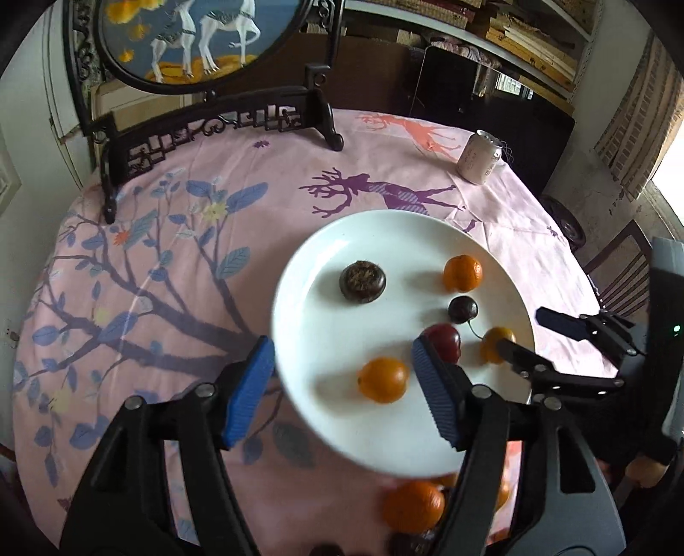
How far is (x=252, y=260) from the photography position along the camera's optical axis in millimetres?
253

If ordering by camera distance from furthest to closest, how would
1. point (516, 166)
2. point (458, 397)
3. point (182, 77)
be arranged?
point (516, 166) → point (182, 77) → point (458, 397)

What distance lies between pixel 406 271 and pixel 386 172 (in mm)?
189

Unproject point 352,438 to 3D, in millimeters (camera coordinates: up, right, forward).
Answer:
(-117, 7, 159)

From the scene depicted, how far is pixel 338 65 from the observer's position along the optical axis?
31.21 inches

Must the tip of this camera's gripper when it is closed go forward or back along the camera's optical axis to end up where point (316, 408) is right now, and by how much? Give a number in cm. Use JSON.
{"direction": "forward", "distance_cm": 3.3}

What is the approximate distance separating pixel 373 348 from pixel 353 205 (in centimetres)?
18.0

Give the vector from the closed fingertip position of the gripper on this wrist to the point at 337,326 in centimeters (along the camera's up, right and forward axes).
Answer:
(-1.3, -0.4, 9.1)

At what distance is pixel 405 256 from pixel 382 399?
155 millimetres

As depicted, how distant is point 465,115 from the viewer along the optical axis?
194.4 cm

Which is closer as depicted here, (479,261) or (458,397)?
(458,397)

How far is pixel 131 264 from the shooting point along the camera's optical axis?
9.00 inches

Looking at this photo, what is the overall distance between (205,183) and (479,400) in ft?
1.207

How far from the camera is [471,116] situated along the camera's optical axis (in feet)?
6.220

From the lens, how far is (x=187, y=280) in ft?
0.756

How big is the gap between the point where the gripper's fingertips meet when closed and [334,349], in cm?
8.5

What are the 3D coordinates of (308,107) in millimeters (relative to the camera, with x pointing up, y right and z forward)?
(279, -58, 385)

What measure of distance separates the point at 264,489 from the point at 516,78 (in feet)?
5.009

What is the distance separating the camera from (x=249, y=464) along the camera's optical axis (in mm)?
151

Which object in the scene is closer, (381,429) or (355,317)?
(381,429)

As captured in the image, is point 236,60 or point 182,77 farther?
point 236,60

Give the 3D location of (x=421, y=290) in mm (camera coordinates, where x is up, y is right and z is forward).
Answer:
(-19, 80, 258)

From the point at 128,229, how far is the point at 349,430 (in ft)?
1.110

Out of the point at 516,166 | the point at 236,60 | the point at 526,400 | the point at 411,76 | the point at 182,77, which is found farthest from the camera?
the point at 516,166

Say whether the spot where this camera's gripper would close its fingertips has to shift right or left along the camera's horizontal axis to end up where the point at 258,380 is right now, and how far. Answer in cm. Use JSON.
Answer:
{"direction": "left", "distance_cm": 3.3}

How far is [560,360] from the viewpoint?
23.3 centimetres

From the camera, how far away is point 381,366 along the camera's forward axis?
6.84 inches
